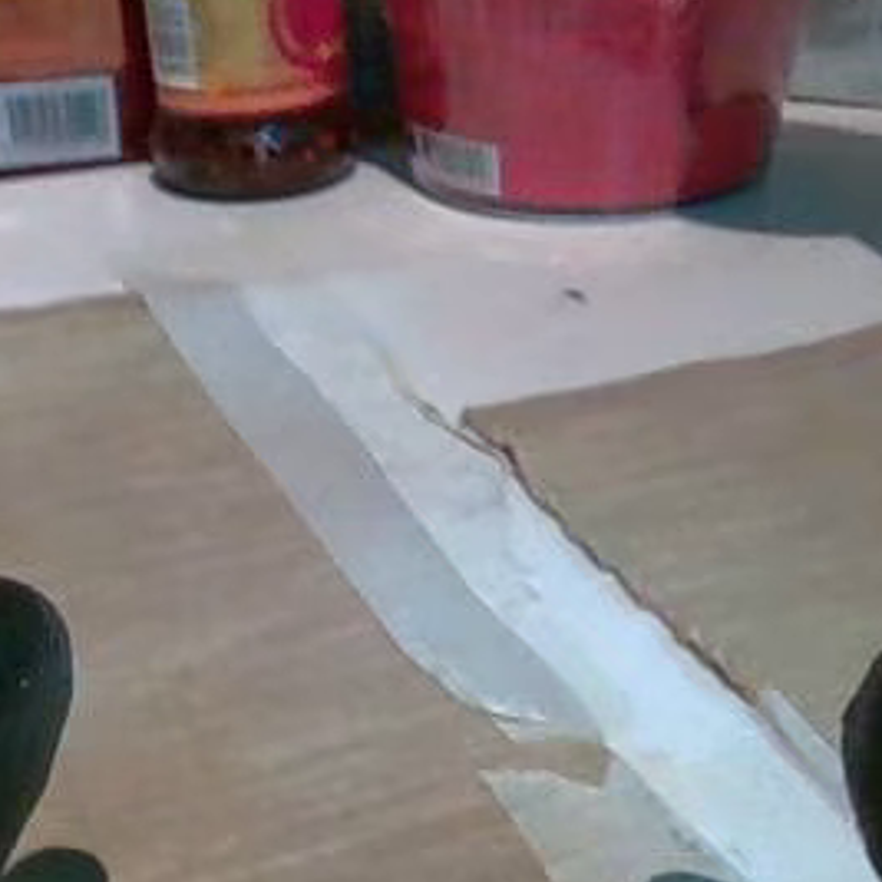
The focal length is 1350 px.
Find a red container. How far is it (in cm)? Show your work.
Location: (592, 14)
Edges: (393, 35), (796, 28)
Size in the image = √((796 - 393)² + (35 - 28)²) = 403 px
Real size ≈ 10.1 cm
Distance from the camera = focal length × real size / size in the image = 1350 × 10.1 / 403 = 33.8 cm
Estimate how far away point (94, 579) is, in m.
0.208
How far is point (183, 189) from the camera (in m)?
0.383
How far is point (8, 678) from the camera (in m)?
0.096
